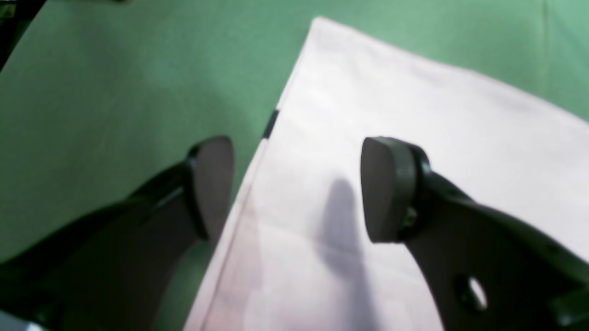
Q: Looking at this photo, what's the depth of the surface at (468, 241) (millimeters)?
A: 63 mm.
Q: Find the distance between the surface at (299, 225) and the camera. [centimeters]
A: 13.8 cm.
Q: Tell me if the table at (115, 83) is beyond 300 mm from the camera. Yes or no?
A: No.
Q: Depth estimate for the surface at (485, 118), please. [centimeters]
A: 15.6 cm.
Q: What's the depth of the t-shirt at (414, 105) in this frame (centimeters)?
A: 15.7 cm.
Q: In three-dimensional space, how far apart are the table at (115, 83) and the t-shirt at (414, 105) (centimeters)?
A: 19.1 cm.
